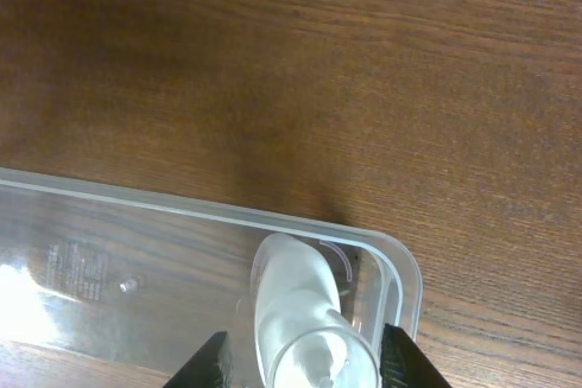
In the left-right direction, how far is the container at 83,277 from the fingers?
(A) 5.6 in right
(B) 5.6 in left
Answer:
(B) 5.6 in left
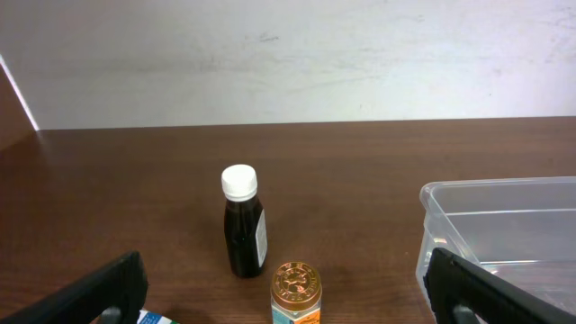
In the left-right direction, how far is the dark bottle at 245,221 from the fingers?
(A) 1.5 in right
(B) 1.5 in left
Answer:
(B) 1.5 in left
